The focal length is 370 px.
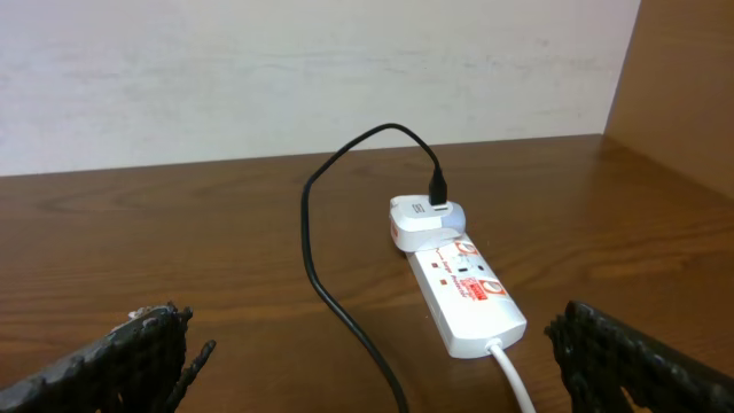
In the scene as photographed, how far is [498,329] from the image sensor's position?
272 millimetres

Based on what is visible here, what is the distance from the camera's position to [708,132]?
19.76 inches

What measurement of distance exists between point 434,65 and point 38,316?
564 millimetres

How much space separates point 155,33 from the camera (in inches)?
19.59

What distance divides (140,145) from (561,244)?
23.37 inches

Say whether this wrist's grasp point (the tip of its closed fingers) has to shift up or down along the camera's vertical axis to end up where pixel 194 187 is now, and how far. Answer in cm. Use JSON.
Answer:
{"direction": "up", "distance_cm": 5.9}

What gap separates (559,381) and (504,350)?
8.54 inches

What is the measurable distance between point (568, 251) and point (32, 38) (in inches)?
27.63

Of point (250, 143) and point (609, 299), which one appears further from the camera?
point (250, 143)

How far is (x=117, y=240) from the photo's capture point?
0.416m

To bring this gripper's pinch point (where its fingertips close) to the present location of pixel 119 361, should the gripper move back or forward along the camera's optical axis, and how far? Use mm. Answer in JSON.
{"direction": "back", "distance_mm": 23}

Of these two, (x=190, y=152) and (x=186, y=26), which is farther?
(x=190, y=152)

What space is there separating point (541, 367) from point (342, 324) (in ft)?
0.505

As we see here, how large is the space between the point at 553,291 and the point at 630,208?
215 millimetres

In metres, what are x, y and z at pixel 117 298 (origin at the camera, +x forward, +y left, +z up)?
(0.336, 0.224, -0.086)

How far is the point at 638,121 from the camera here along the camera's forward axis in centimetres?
60.8

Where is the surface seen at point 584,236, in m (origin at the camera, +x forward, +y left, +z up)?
(0.409, -0.244, -0.036)

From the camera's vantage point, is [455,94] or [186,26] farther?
[455,94]

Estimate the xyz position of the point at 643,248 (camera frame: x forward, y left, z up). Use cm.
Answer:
(39.1, -29.7, -4.6)

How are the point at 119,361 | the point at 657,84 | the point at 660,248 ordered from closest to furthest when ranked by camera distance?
the point at 119,361
the point at 660,248
the point at 657,84

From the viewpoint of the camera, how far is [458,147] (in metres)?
0.634

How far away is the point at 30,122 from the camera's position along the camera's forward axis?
1.725 feet

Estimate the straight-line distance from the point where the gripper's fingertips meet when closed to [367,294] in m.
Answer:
0.245

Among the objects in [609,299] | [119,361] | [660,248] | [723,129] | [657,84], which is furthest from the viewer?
[657,84]

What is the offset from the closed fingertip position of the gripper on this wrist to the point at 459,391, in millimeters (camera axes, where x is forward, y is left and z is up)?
(159, -66, -93)

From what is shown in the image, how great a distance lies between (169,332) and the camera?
0.088m

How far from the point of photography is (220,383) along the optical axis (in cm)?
26.2
